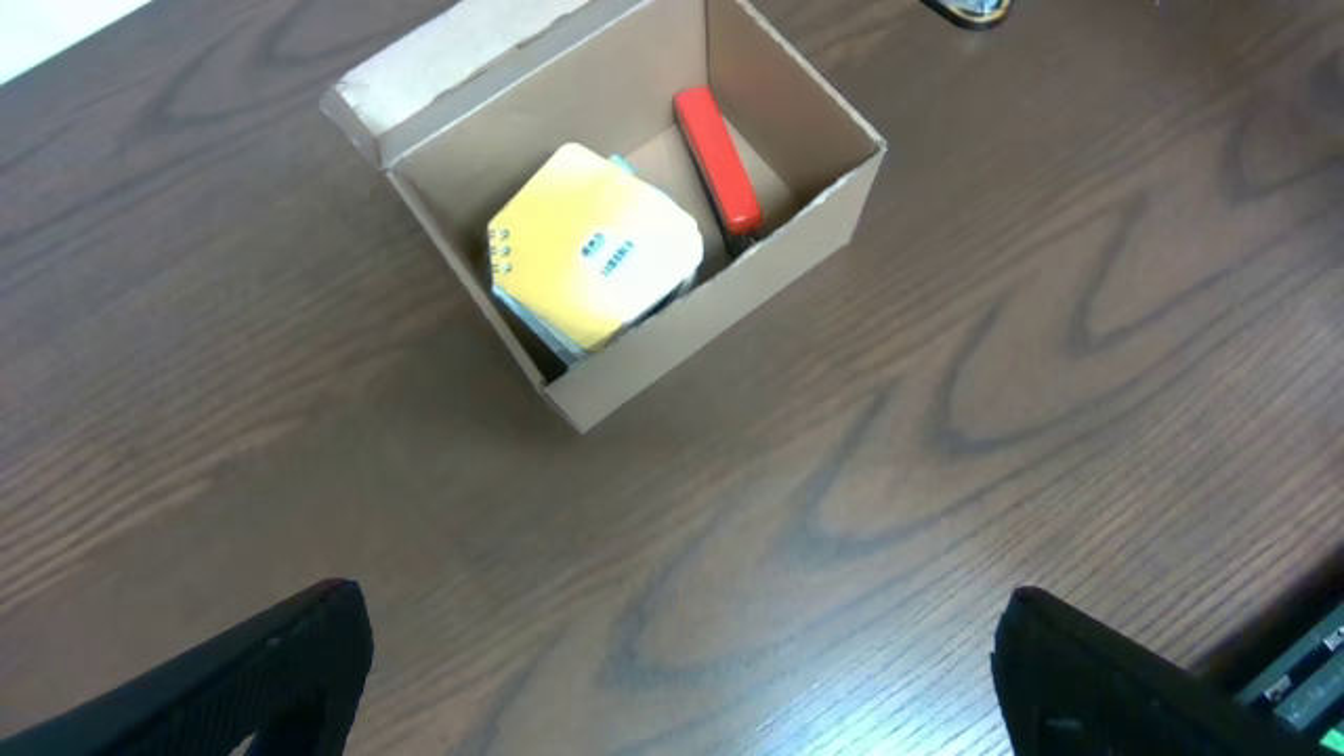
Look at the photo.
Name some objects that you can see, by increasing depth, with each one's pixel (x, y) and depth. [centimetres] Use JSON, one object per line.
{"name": "open cardboard box", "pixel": [460, 110], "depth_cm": 33.3}
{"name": "red utility knife", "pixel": [704, 129], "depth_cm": 39.2}

